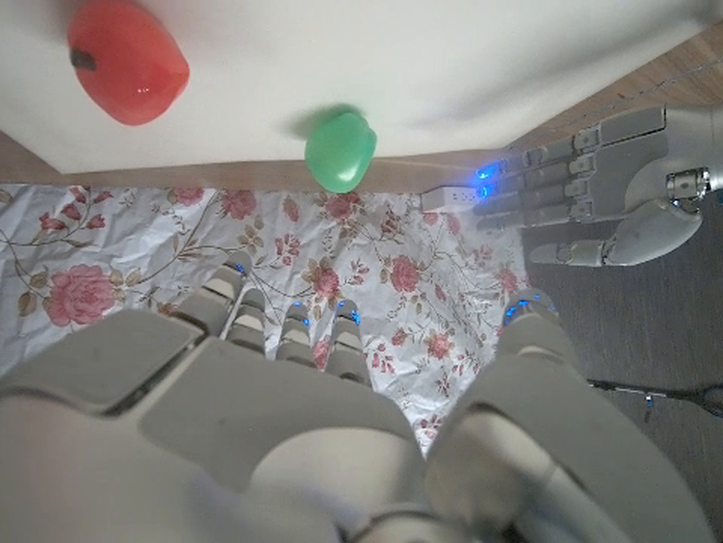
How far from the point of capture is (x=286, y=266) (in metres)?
0.607

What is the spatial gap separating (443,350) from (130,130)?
684 millimetres

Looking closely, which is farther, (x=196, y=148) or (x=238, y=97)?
(x=196, y=148)

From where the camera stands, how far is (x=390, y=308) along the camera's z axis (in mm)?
713

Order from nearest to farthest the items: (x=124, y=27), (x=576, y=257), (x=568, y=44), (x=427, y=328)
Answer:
1. (x=124, y=27)
2. (x=568, y=44)
3. (x=576, y=257)
4. (x=427, y=328)

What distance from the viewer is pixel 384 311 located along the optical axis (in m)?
0.704

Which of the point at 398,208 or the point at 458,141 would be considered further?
the point at 398,208

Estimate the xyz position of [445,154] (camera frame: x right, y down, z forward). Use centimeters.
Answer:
(14.0, -18.4, 60.0)

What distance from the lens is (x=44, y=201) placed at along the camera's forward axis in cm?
42.8

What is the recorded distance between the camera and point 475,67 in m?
0.321

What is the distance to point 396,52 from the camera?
278 millimetres

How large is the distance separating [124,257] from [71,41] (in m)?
0.377

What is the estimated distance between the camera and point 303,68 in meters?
0.272

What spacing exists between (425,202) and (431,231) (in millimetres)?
70

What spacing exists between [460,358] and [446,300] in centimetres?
12.7

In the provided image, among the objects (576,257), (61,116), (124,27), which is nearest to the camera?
(124,27)

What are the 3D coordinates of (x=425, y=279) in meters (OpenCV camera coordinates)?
(0.144, 0.019, 0.793)

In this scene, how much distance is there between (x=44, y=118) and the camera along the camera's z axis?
26.2 centimetres

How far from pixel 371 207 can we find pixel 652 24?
49.8 cm

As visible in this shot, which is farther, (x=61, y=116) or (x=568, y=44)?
(x=568, y=44)

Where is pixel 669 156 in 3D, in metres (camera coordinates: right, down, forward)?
(0.255, -0.088, 0.310)

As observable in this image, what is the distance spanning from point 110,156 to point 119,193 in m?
0.162

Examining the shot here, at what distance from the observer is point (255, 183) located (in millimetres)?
568
